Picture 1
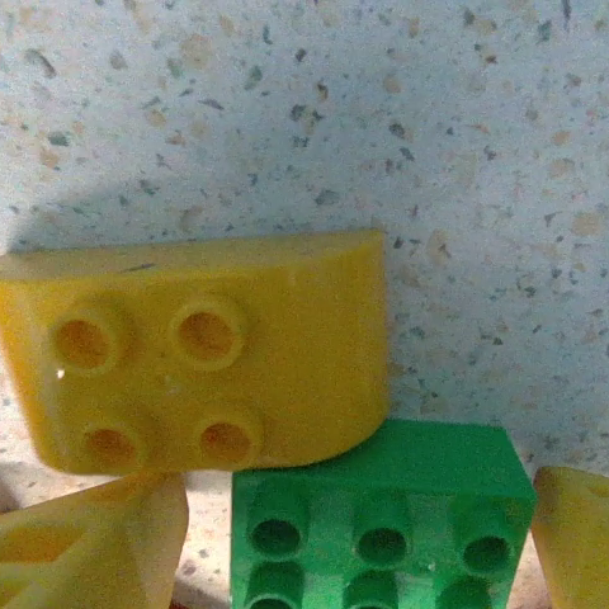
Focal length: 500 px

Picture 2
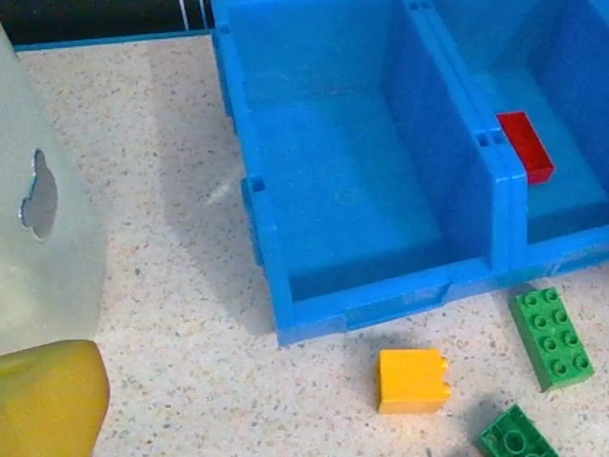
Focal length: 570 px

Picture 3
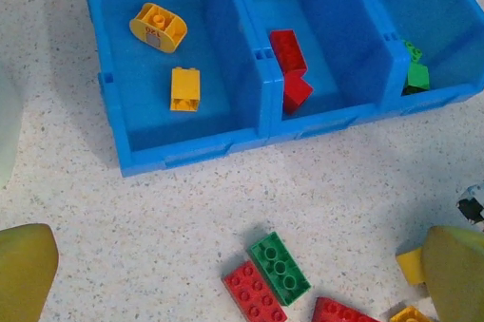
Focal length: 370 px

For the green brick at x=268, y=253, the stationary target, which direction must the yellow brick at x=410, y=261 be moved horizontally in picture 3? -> left
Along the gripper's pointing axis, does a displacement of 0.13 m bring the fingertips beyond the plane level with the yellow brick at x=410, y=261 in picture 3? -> no
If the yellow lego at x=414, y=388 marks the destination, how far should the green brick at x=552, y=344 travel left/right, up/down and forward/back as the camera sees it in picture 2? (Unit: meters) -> left 0.095 m, down 0.016 m, back 0.033 m
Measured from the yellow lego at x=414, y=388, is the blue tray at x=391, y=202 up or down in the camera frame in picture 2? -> up
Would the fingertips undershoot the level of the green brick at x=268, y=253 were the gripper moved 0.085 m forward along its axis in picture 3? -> yes
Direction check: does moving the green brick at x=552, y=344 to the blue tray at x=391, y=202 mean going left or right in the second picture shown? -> left
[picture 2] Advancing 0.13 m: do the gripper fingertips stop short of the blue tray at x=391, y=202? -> yes
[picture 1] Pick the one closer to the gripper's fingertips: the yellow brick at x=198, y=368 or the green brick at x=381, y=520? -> the green brick
